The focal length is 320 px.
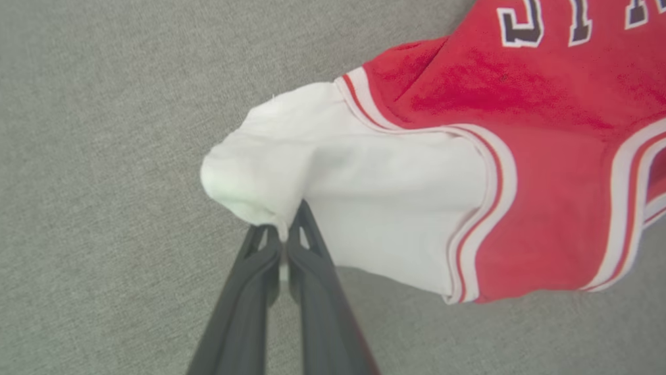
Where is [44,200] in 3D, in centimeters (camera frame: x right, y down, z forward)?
(-17.0, 0.8, 16.8)

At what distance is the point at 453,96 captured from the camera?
0.186 meters

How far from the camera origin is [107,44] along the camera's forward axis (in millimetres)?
194

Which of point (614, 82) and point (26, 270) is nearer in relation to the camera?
point (26, 270)

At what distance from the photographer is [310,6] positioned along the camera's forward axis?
207 millimetres

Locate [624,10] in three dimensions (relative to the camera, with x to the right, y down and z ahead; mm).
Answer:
(164, -100, 187)

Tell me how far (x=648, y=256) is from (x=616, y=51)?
12.1cm

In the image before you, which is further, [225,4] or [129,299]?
[225,4]

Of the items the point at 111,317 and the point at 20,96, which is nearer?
the point at 111,317

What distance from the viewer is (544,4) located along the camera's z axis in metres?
0.183

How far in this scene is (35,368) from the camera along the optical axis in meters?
0.151

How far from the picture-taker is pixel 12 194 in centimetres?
16.7

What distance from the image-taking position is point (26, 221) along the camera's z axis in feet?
0.541

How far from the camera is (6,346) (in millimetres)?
151

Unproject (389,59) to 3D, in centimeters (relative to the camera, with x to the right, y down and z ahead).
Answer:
(3.2, -7.4, 18.8)

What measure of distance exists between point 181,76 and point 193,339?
0.154m

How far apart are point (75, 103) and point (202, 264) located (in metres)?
0.133

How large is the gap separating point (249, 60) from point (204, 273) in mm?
131

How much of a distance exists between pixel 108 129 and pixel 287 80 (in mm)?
114

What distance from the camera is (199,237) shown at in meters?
0.170

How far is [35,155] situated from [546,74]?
11.97 inches
